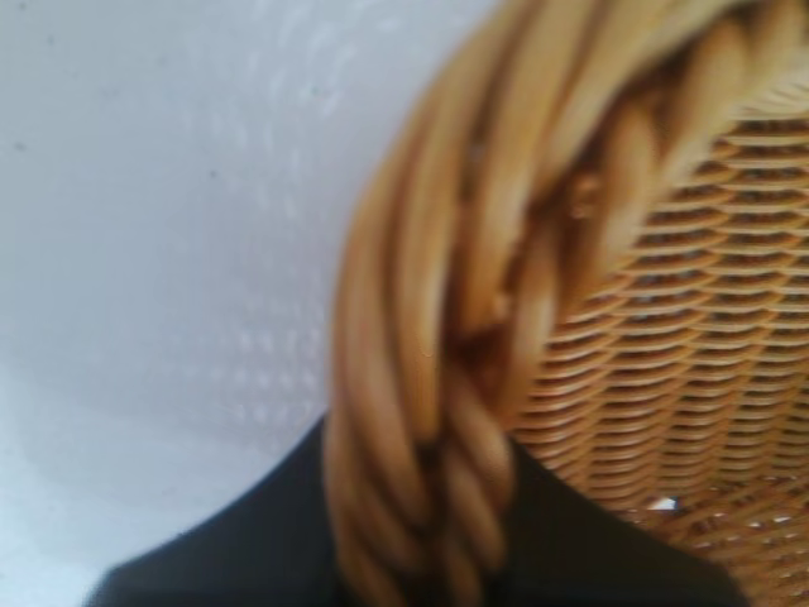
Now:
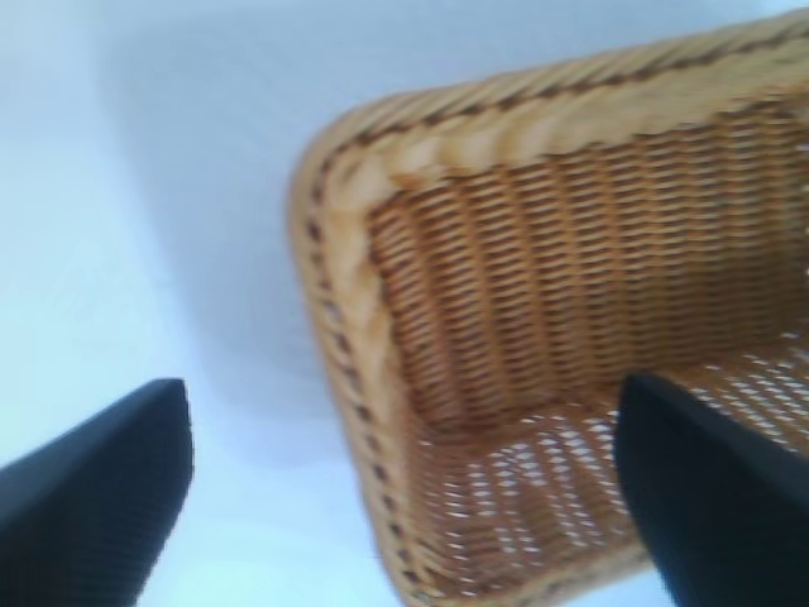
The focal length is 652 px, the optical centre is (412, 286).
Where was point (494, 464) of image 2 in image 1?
hidden
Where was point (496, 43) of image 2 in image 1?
out of view
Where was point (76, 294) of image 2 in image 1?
out of view
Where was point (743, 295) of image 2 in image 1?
out of view
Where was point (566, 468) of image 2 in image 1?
hidden
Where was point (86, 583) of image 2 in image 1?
on the gripper
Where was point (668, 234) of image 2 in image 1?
out of view
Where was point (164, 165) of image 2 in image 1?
out of view
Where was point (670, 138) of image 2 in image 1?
out of view
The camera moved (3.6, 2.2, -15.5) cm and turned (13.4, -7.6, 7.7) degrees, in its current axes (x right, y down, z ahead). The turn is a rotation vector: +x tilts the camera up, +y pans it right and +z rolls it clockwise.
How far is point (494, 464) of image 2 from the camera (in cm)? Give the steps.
Match in image 1: hidden, so can't triangulate
Depth ~ 31.4 cm
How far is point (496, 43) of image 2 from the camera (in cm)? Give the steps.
Match in image 1: out of view, so can't triangulate
Depth ~ 28.7 cm
